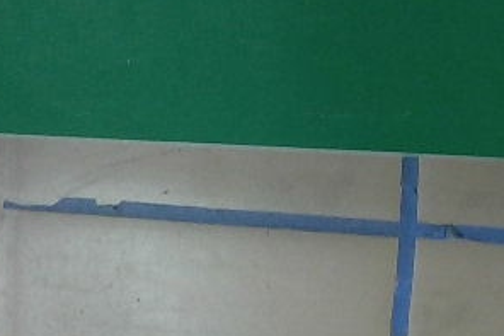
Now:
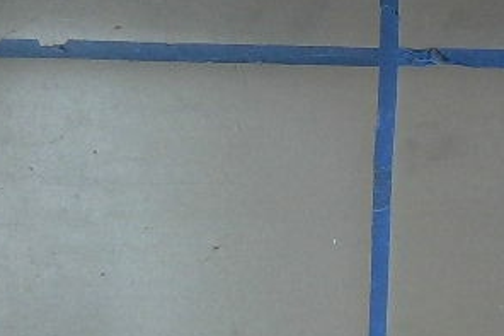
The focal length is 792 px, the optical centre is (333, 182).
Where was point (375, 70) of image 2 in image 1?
[394, 241]
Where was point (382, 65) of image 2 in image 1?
[401, 237]
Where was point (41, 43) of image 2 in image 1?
[98, 202]
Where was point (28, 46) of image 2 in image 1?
[86, 205]
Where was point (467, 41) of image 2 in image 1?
[481, 219]
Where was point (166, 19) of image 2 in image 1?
[208, 187]
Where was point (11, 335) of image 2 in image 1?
out of view
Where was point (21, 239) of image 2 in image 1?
out of view
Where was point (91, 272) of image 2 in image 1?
out of view
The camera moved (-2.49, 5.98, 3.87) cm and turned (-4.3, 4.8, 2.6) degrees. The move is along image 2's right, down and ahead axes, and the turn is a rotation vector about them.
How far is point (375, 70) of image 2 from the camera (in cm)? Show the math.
Same point in image 1: (394, 241)
Lens distortion: small
With the camera's turn undone = (394, 241) rotated by (4.3, -4.8, -2.6) degrees = (329, 180)
Parallax in y = 180 - 70 = 110 px
Pixels from centre = 180 - 182 = -2 px
Depth = (focal length * move down - pixels from centre * move ahead) / parallax = (792 * 5.98 - (-2) * 3.87) / 110 = (4736.16 - (-7.74)) / 110 = 4743.9 / 110 = 43.1 cm
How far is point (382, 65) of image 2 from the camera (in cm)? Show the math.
Same point in image 1: (401, 237)
Lens distortion: small
With the camera's turn undone = (401, 237) rotated by (4.3, -4.8, -2.6) degrees = (335, 176)
Parallax in y = 176 - 65 = 111 px
Pixels from centre = 176 - 182 = -6 px
Depth = (focal length * move down - pixels from centre * move ahead) / parallax = (792 * 5.98 - (-6) * 3.87) / 111 = (4736.16 - (-23.22)) / 111 = 4759.38 / 111 = 42.9 cm
